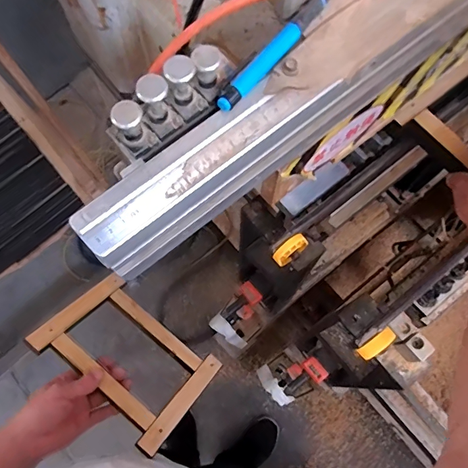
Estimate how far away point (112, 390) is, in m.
0.607
